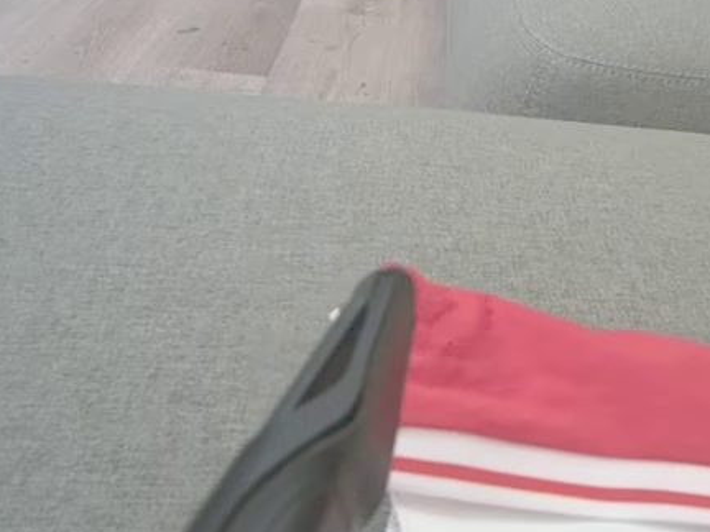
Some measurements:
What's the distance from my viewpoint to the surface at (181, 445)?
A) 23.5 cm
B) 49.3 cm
A
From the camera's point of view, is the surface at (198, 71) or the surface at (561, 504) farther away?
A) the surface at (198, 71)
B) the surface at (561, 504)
A
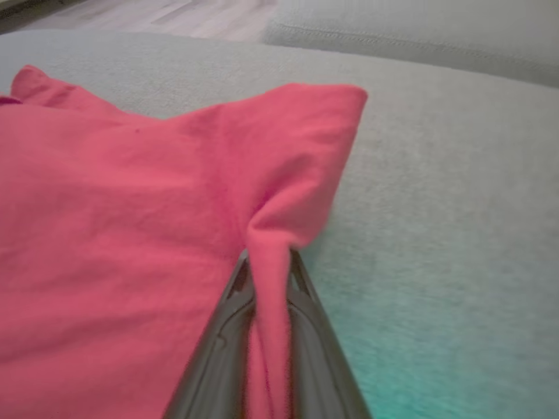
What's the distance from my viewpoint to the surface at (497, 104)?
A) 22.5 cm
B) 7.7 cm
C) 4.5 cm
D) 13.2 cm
A
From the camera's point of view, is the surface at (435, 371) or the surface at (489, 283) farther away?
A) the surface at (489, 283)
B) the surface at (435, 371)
A
